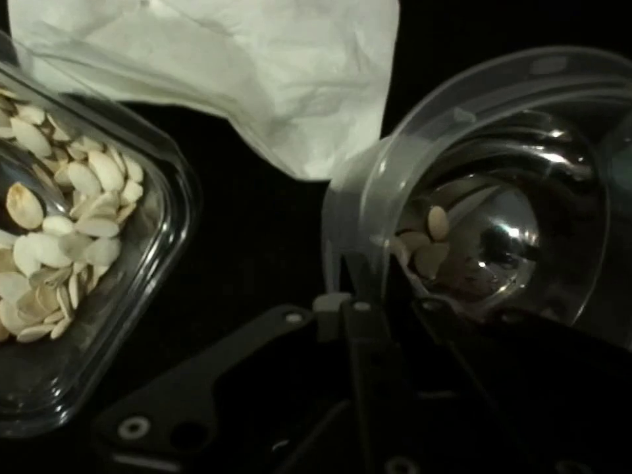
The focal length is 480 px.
Operator: Do you see a creased paper napkin anywhere?
Robot: Yes.
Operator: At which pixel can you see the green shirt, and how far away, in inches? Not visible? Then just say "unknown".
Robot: unknown
Operator: Between point (126, 266) and point (249, 267), which is at greater depth?
Robot: Point (249, 267).
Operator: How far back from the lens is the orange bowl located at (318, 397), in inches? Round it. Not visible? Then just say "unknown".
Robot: unknown
